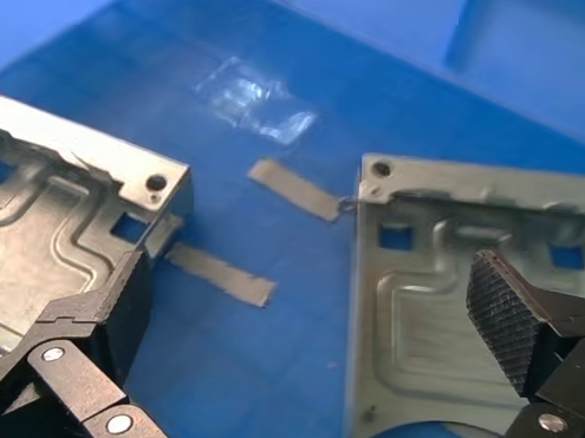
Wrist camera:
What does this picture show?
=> Two silvery stamped metal parts lie on a blue surface with strips of tape and a bit of clear plastic, seen past the dark fingers of a gripper.
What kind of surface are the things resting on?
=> A smooth blue surface
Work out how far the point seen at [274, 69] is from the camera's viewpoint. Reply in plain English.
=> Looks like 10.2 inches.
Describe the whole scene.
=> A gripper with dark, textured finger pads reaches in from the lower corners over a blue surface. A silvery metal part with raised ridges and square cutouts lies on each side, both running out of the frame. Between and above them are two strips of tan or grey tape and a shiny piece of clear plastic.
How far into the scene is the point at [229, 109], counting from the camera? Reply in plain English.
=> Depth: 9.7 inches.
